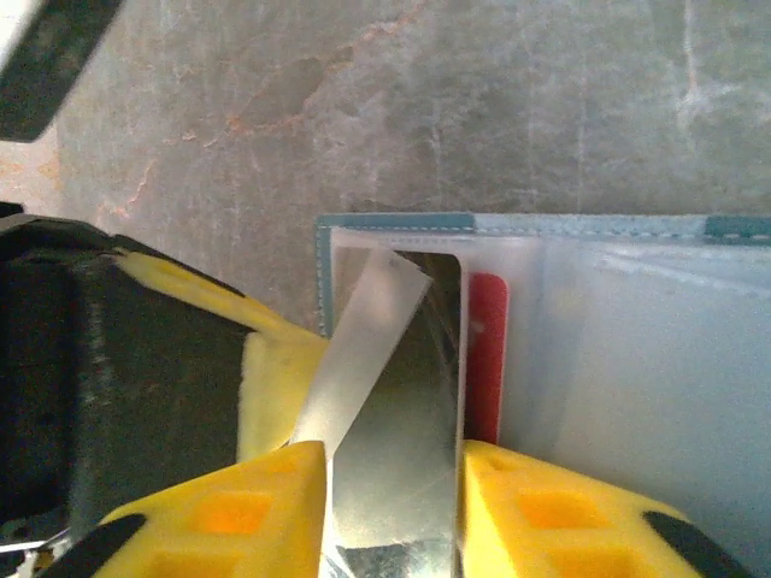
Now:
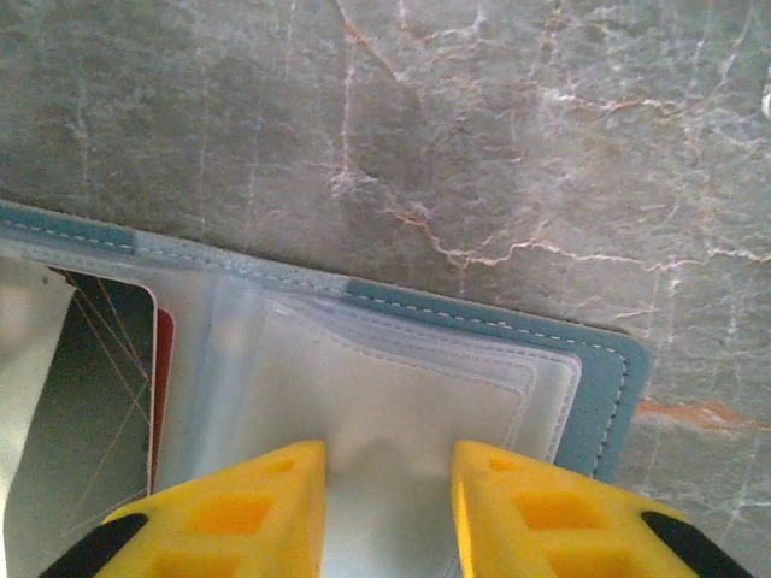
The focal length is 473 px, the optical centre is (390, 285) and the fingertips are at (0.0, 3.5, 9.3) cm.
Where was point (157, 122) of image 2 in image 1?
[490, 112]
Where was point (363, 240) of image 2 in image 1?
[729, 167]
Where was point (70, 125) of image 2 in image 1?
[428, 140]
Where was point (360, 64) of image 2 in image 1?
out of view
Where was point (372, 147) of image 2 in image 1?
[731, 47]
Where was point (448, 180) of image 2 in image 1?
out of view
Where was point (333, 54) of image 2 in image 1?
out of view
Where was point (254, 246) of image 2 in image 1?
[588, 204]
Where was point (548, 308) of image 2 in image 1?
out of view
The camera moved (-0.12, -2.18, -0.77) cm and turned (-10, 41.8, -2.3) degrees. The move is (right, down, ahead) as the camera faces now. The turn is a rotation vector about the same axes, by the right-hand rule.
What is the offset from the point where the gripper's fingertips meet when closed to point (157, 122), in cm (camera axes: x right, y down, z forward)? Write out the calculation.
Match in image 1: (490, 112)
Lens distortion: small
Corrected for the turn = (490, 112) rotated by (10, -41.8, 2.3) degrees = (121, -25)
Disparity in y = -25 - 122 = -147 px
Pixels from centre = -25 - 285 = -310 px
Depth = (focal length * move down - pixels from centre * move ahead) / disparity = (473 * (-2.18) - (-310) * (-0.77)) / (-147) = (-1031.14 - 238.7) / (-147) = -1269.84 / (-147) = 8.6 cm
Right of the camera = (x - centre x) * depth / focal length = (157 - 390) * 8.6 / 473 = -4.2 cm
Down from the camera = (y - centre y) * depth / focal length = (122 - 285) * 8.6 / 473 = -3.0 cm
Offset = (right, down, depth) - fingertips = (-4.2, -3.0, 8.6) - (0.0, 3.5, 9.3) = (-4.2, -6.5, -0.7) cm
Between the fingers? no
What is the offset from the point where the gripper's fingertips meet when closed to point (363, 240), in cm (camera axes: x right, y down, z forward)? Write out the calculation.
Match in image 1: (729, 167)
Lens distortion: small
Corrected for the turn = (729, 167) rotated by (10, -41.8, 2.3) degrees = (349, 109)
Disparity in y = 109 - 240 = -131 px
Pixels from centre = 109 - 285 = -176 px
Depth = (focal length * move down - pixels from centre * move ahead) / disparity = (473 * (-2.18) - (-176) * (-0.77)) / (-131) = (-1031.14 - 135.52) / (-131) = -1166.66 / (-131) = 8.9 cm
Right of the camera = (x - centre x) * depth / focal length = (363 - 390) * 8.9 / 473 = -0.5 cm
Down from the camera = (y - centre y) * depth / focal length = (240 - 285) * 8.9 / 473 = -0.8 cm
Offset = (right, down, depth) - fingertips = (-0.5, -0.8, 8.9) - (0.0, 3.5, 9.3) = (-0.5, -4.3, -0.4) cm
Between the fingers? no
